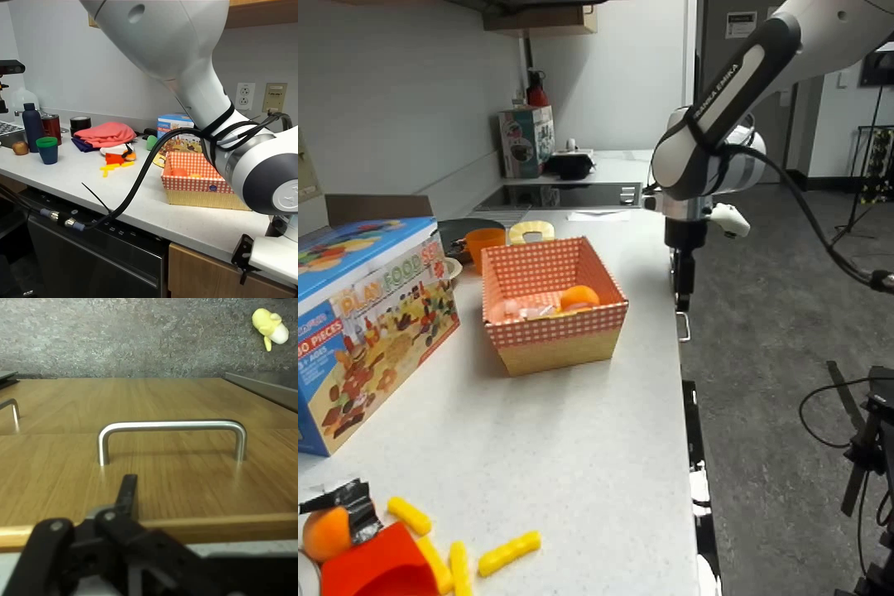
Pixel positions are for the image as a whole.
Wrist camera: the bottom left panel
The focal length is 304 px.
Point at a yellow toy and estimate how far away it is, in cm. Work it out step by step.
Pixel: (270, 326)
Opposite edges: (259, 332), (282, 320)
Size in the image = √((282 - 259)² + (332 - 320)²) = 26 px
True size ≈ 7.0 cm
Depth = focal length × true size / size in the image = 304 × 7.0 / 26 = 81.8 cm
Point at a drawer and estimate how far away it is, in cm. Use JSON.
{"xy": [182, 484], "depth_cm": 18.9}
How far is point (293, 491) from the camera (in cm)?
18.1
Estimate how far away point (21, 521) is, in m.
0.15
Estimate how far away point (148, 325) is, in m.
0.87
